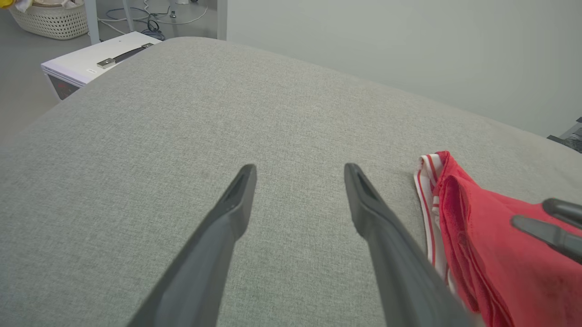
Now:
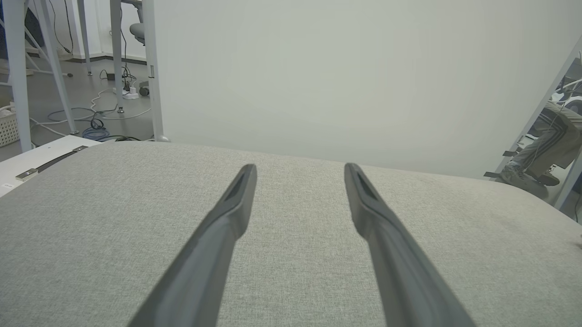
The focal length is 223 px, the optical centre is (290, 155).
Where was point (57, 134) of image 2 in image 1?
[118, 32]
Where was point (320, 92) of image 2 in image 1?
[403, 9]
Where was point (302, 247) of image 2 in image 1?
[382, 150]
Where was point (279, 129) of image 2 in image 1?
[345, 48]
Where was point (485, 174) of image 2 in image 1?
[552, 136]
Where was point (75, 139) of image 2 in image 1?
[141, 36]
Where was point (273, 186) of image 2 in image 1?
[351, 96]
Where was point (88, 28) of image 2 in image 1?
out of view
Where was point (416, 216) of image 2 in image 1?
[487, 149]
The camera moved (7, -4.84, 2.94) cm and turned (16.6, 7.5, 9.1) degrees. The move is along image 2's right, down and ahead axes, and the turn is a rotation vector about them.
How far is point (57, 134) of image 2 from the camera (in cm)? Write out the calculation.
Match in image 1: (118, 32)
Lens distortion: too large to triangulate
Estimated depth ≈ 104.7 cm
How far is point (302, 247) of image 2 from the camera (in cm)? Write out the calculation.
Match in image 1: (382, 150)
Lens distortion: small
With the camera's turn undone = (382, 150) rotated by (-16.6, -7.5, -9.1) degrees = (355, 202)
Parallax in x = 355 − 302 = 53 px
Pixels from centre = 355 − 290 = 65 px
Depth = (focal length × move right − pixels from centre × move ahead) ÷ parallax = (223 × 7 − 65 × 2.94) ÷ 53 = (1561 − 191.1) ÷ 53 = 1369.9 ÷ 53 = 25.8 cm
